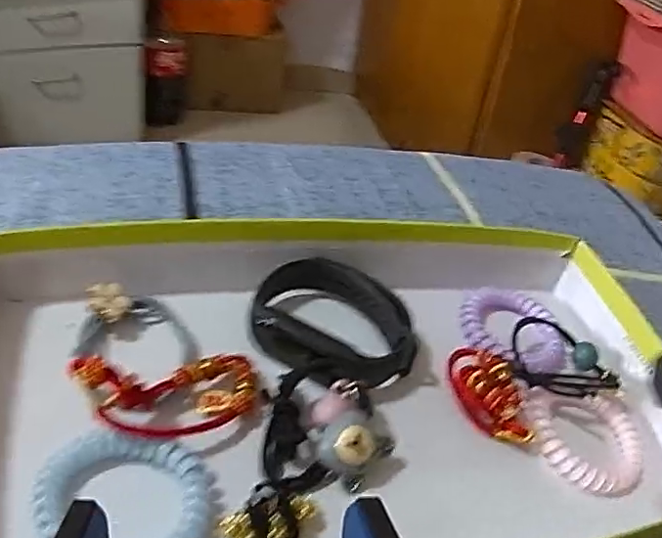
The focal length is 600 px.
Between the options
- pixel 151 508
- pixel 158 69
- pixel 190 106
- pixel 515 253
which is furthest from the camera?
pixel 190 106

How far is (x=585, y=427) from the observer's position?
0.230 metres

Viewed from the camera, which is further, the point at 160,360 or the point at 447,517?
the point at 160,360

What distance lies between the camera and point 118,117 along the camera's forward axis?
128.1 cm

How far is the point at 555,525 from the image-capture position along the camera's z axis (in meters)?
0.189

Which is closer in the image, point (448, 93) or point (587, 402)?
point (587, 402)

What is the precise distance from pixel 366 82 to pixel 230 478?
1.662 m

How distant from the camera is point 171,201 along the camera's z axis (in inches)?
11.60

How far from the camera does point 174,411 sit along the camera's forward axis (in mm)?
194

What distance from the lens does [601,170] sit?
3.475ft

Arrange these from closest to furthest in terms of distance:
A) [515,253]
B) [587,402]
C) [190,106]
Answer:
[587,402] → [515,253] → [190,106]

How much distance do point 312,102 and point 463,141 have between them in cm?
71.7

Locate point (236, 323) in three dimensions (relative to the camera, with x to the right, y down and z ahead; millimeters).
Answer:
(-37, 21, 235)

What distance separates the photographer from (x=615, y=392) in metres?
0.253

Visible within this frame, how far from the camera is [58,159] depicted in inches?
12.26

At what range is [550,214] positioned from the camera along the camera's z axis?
1.199 ft

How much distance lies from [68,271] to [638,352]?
246 millimetres

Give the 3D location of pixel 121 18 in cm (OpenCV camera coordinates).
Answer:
(-41.1, -54.2, 113.5)

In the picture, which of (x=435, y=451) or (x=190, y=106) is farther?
(x=190, y=106)

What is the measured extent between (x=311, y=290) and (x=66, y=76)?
1156 mm

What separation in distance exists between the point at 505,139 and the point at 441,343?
0.954 meters

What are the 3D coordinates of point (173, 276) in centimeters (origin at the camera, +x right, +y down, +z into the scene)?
(-6.3, 0.2, 23.8)
